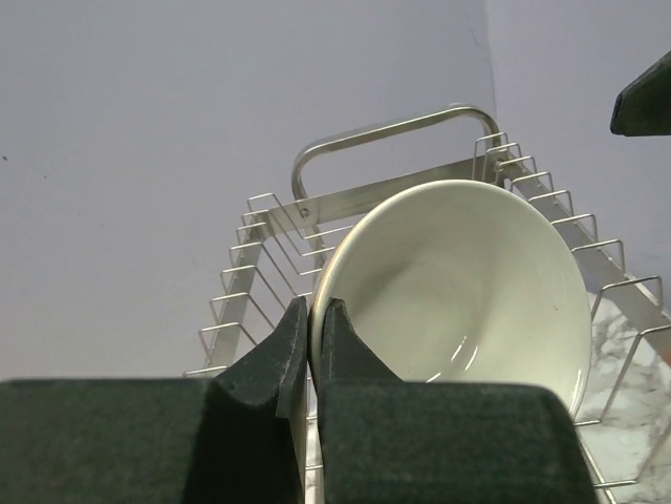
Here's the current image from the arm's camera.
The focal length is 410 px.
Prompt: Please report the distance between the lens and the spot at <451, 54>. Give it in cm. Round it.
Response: It's 61 centimetres away.

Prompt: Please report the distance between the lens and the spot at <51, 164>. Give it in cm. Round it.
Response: It's 37 centimetres away.

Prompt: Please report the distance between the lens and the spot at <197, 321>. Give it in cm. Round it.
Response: It's 50 centimetres away.

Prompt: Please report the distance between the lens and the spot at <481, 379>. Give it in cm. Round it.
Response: It's 18 centimetres away.

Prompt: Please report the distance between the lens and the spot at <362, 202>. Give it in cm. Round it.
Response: It's 40 centimetres away.

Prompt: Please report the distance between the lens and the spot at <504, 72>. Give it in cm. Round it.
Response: It's 65 centimetres away.

